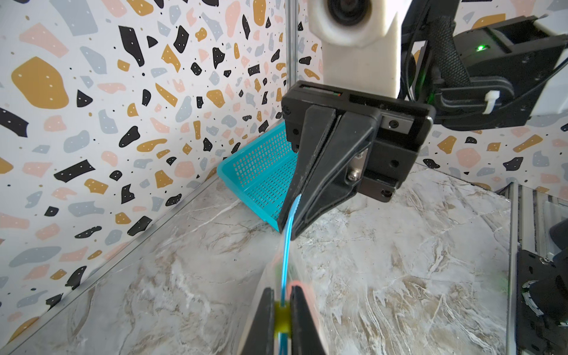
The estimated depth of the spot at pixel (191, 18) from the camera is 0.429 meters.
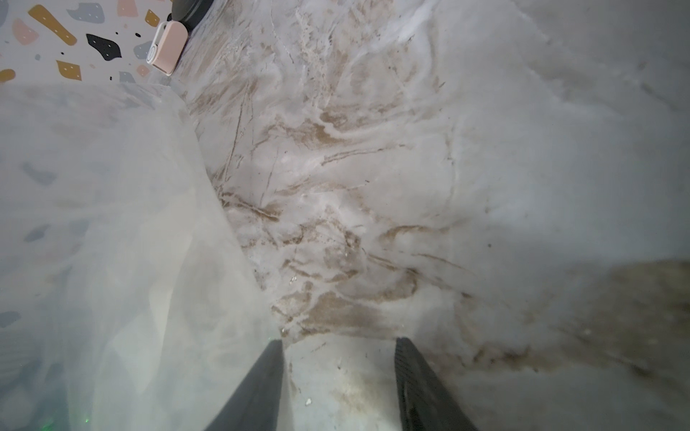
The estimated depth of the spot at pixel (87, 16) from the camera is 0.391 meters.
